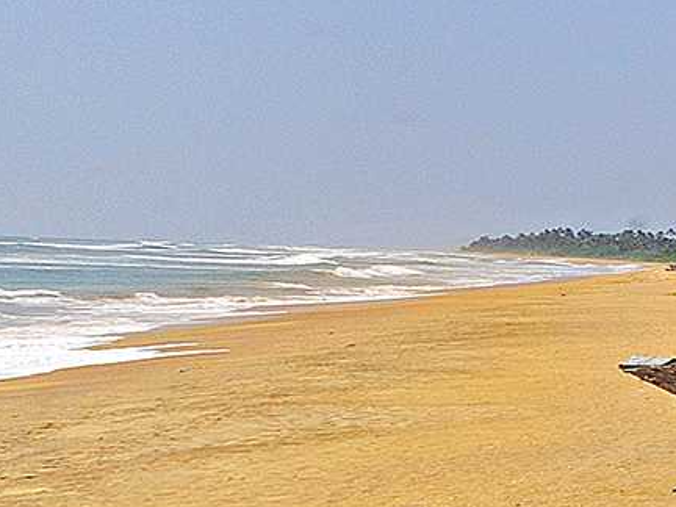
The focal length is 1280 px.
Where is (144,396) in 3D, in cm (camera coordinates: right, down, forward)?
(-214, 169, 1600)

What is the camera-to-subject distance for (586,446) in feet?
35.6

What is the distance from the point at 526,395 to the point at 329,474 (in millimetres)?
5566

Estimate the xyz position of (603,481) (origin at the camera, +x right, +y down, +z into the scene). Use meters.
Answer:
(1.92, 1.67, 9.18)

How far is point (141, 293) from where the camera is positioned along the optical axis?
47.8 metres

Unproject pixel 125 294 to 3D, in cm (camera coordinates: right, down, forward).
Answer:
(-680, 146, 4670)

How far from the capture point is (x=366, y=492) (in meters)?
9.19

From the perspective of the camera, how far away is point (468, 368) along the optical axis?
61.6ft

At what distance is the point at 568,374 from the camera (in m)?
17.4

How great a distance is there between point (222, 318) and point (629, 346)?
571 inches

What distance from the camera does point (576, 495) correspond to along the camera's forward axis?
8716 mm

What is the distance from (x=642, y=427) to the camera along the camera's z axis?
11885mm

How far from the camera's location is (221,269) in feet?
260

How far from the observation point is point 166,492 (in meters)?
9.57
